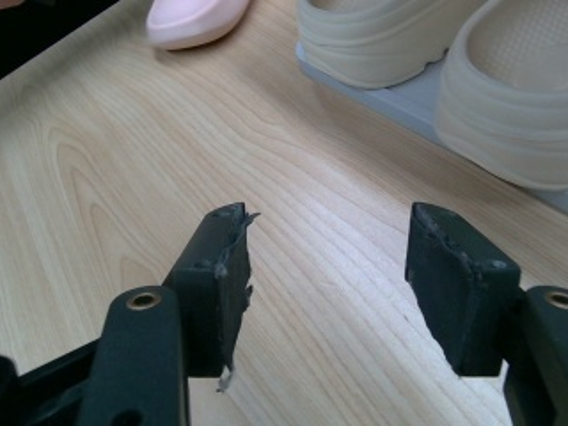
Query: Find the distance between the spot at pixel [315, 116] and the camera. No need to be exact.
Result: The spot at pixel [315, 116] sits 26 cm from the camera.
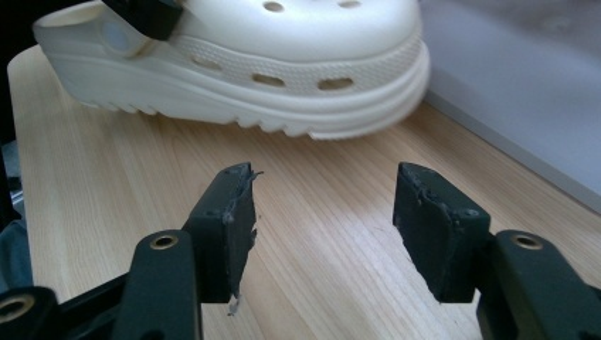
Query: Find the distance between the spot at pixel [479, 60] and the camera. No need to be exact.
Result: The spot at pixel [479, 60] sits 25 cm from the camera.
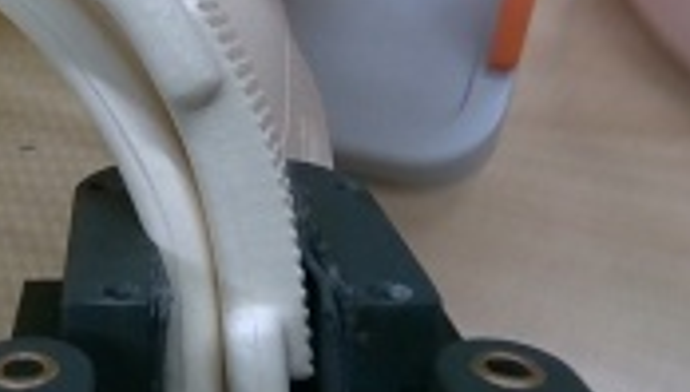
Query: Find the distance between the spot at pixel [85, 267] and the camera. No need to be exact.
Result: The spot at pixel [85, 267] sits 8 cm from the camera.
